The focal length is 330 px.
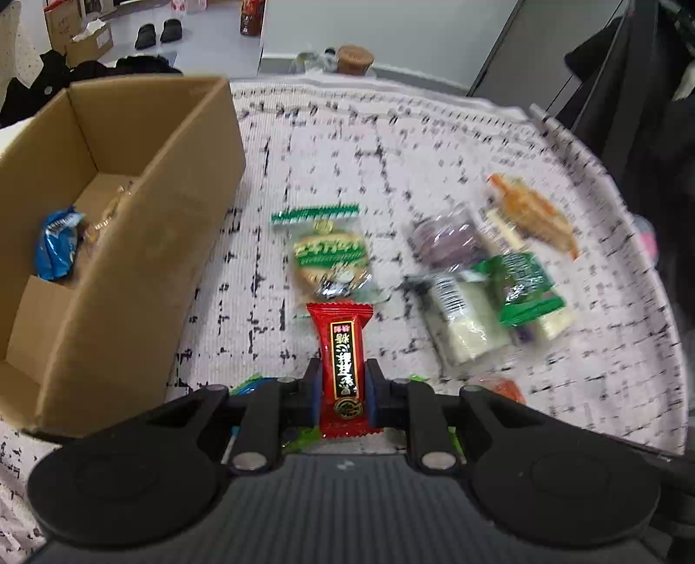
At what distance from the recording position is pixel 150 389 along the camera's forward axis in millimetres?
126

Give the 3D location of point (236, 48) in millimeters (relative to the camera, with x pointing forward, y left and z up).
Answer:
(1075, 477, 1068)

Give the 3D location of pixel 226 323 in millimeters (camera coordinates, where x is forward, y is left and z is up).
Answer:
(182, 70, -20)

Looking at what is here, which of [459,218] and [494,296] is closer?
[494,296]

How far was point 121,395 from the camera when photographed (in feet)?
0.336

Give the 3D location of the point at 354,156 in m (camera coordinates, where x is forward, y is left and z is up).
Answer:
(0.256, -0.008, 0.112)

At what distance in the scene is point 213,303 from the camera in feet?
0.609

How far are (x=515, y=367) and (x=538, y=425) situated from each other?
155 mm

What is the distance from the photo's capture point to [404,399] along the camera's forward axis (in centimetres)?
9.8

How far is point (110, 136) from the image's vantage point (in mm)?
177

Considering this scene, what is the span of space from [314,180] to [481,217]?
13.0cm

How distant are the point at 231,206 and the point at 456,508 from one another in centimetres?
22.3

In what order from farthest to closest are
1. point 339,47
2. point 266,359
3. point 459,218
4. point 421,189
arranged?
point 339,47
point 421,189
point 459,218
point 266,359

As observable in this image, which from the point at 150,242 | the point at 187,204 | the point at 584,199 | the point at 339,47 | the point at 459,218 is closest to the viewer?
the point at 150,242

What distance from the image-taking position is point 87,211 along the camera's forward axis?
19.0cm

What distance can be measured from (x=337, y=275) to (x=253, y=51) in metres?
1.411

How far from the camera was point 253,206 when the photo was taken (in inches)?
8.66

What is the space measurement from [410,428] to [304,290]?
130mm

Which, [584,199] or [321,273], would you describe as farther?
[584,199]

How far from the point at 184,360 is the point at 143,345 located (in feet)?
0.170

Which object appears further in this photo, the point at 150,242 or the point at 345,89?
the point at 345,89

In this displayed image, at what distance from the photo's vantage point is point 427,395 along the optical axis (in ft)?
0.297

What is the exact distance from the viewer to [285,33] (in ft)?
2.954
